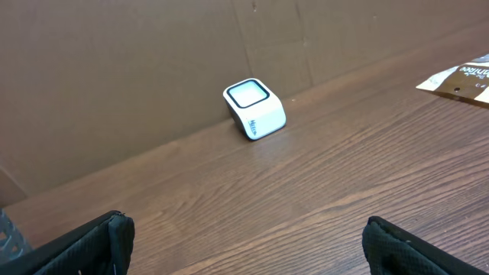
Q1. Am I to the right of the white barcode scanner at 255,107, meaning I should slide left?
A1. No.

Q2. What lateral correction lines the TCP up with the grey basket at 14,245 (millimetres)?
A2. Left: 275 millimetres.

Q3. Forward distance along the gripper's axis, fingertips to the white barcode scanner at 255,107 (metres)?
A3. About 0.391 metres.

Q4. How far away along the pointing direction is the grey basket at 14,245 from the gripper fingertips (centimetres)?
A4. About 13.5 centimetres.

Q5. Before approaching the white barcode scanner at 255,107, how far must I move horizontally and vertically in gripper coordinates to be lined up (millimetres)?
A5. Right: 19 millimetres; down: 87 millimetres.

